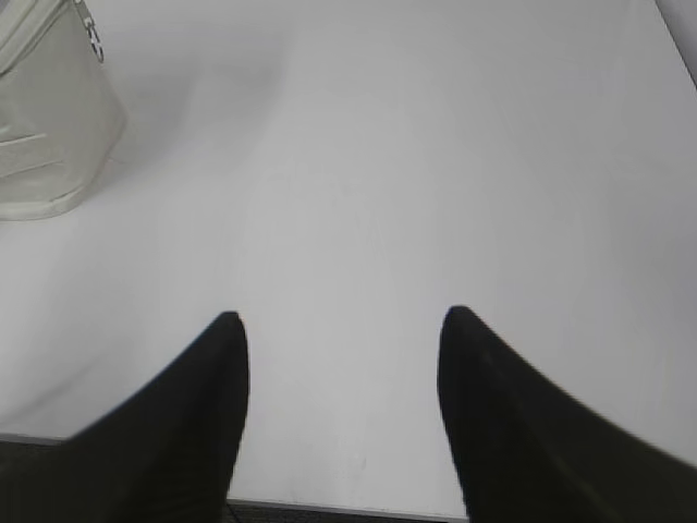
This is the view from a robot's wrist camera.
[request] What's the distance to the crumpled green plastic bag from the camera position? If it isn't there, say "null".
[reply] null
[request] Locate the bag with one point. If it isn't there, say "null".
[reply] x=49, y=121
